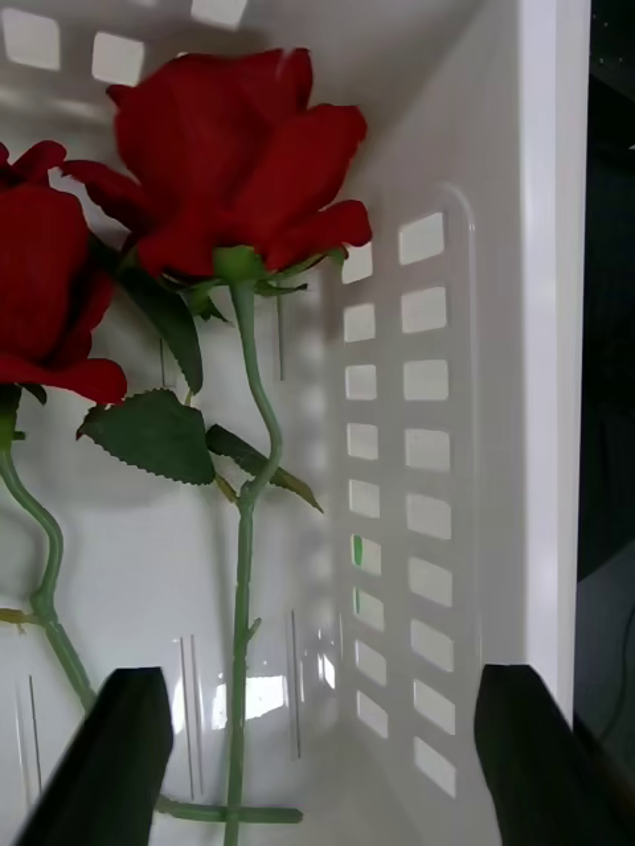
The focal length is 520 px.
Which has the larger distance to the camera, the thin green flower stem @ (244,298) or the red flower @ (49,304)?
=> Probably the thin green flower stem.
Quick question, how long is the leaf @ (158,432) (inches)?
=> Around 1.6 in, longest side.
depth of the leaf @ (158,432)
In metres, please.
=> 0.173 m.
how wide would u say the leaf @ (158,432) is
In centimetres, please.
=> I'd put it at 2.8 cm.
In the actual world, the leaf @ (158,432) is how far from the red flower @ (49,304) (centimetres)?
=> Close to 5.5 cm.
